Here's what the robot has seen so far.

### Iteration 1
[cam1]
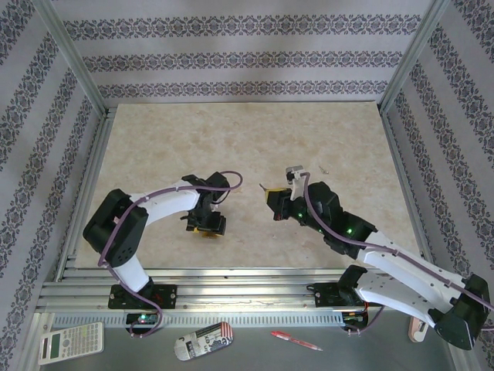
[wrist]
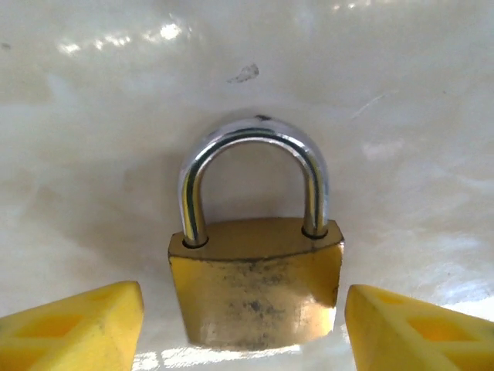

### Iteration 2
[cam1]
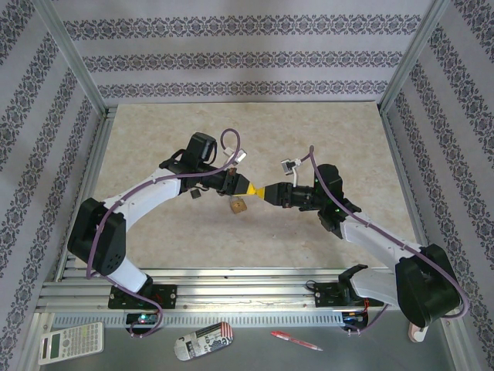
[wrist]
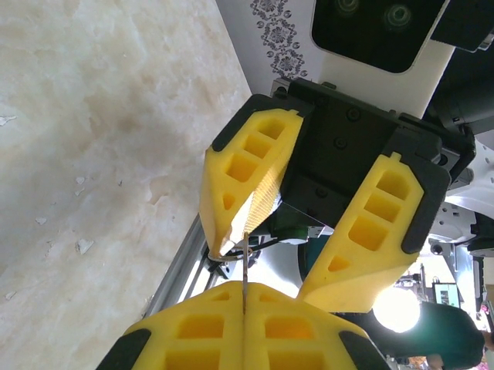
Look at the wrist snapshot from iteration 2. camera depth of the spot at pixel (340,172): 0.153 m.
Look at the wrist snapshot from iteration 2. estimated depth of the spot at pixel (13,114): 0.223 m.
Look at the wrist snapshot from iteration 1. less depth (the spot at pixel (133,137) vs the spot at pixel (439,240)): The spot at pixel (133,137).
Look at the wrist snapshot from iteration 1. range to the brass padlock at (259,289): 0.083 m.
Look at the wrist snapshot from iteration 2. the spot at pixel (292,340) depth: 0.061 m.
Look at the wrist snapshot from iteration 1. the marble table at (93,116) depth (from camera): 0.074 m.
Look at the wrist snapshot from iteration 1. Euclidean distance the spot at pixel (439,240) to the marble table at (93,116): 0.111 m.
